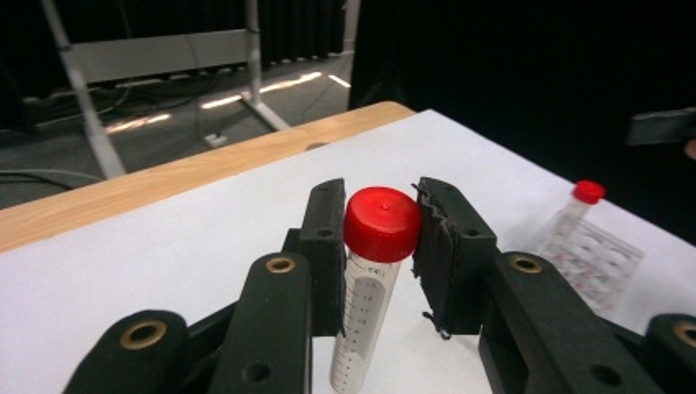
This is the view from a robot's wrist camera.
depth to the red-capped tube near (371, 278):
3.8 inches
depth to the spot at pixel (179, 222):
15.1 inches
depth to the spot at pixel (148, 214):
15.2 inches
depth to the spot at pixel (665, 192):
32.4 inches
depth to the spot at pixel (411, 307):
13.2 inches
depth to the spot at pixel (629, 319):
13.8 inches
